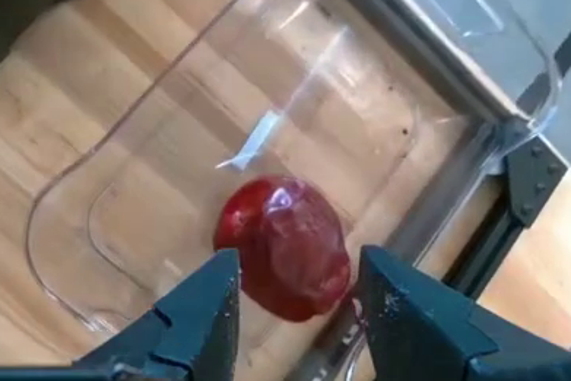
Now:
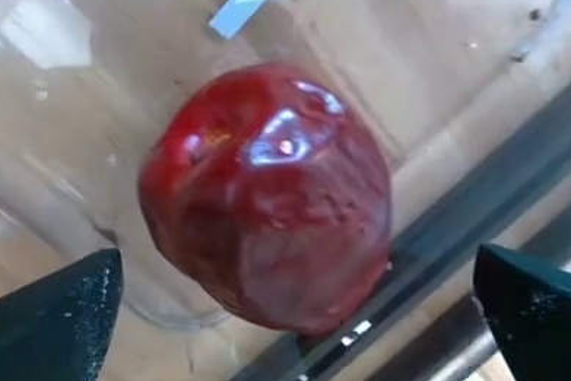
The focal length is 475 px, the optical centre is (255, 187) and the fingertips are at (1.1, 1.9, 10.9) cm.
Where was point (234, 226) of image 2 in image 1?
[266, 239]
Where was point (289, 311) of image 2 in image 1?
[300, 285]
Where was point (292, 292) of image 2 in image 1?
[299, 271]
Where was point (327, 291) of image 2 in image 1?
[317, 273]
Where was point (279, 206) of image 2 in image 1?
[284, 227]
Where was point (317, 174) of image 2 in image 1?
[298, 211]
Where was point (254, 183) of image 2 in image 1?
[271, 219]
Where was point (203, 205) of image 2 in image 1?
[250, 236]
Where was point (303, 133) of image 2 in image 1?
[289, 195]
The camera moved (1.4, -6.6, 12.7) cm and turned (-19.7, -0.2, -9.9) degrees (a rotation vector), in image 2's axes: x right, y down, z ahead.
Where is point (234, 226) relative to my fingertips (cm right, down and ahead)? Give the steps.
Match in image 1: (266, 239)
Lens distortion: small
Without the rotation = (266, 239) rotated by (19.7, 0.2, 9.9) degrees = (273, 76)
Parallax in y = 76 - 226 = -150 px
Pixels from centre = 76 - 187 = -111 px
Depth = (focal length * move down - pixels from centre * move ahead) / parallax = (475 * (-6.6) - (-111) * 12.7) / (-150) = (-3135 - (-1409.7)) / (-150) = -1725.3 / (-150) = 11.5 cm
Right of the camera = (x - centre x) * depth / focal length = (234 - 255) * 11.5 / 475 = -0.5 cm
Down from the camera = (y - centre y) * depth / focal length = (226 - 187) * 11.5 / 475 = 0.9 cm
Offset = (right, down, depth) - fingertips = (-0.5, 0.9, 11.5) - (1.1, 1.9, 10.9) = (-1.6, -1.0, 0.6) cm
Is that point where the fingertips would close? maybe
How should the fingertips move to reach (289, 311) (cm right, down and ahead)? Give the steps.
Match in image 1: (300, 285)
Lens distortion: small
Without the rotation = (300, 285) rotated by (19.7, 0.2, 9.9) degrees = (298, 127)
Parallax in y = 127 - 311 = -184 px
Pixels from centre = 127 - 187 = -60 px
Depth = (focal length * move down - pixels from centre * move ahead) / parallax = (475 * (-6.6) - (-60) * 12.7) / (-184) = (-3135 - (-762)) / (-184) = -2373 / (-184) = 12.9 cm
Right of the camera = (x - centre x) * depth / focal length = (289 - 255) * 12.9 / 475 = 0.9 cm
Down from the camera = (y - centre y) * depth / focal length = (311 - 187) * 12.9 / 475 = 3.4 cm
Offset = (right, down, depth) - fingertips = (0.9, 3.4, 12.9) - (1.1, 1.9, 10.9) = (-0.2, 1.5, 2.0) cm
Is that point where the fingertips would close? no
